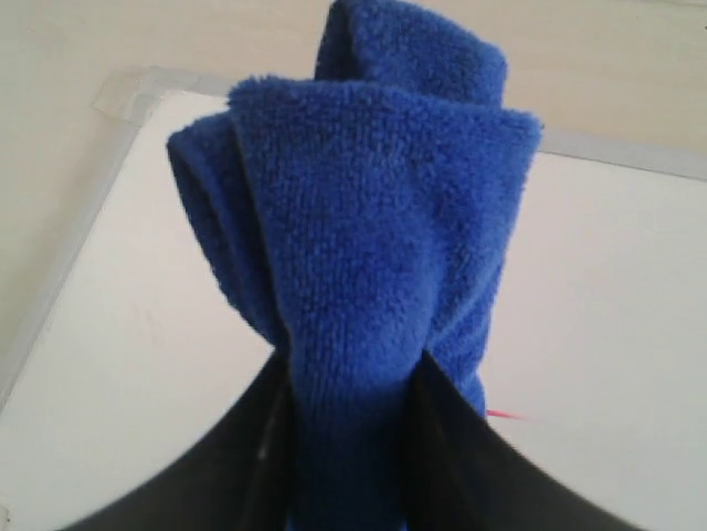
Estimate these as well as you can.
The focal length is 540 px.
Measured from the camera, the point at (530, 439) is 23.8cm away.
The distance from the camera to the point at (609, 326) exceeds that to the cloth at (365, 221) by 16.3cm.
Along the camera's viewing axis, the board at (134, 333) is 28.1cm out.
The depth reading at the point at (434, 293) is 9.6cm.
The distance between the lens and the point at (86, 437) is 26.5cm.
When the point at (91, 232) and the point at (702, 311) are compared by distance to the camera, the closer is the point at (702, 311).
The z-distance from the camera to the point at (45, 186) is 32.4cm.
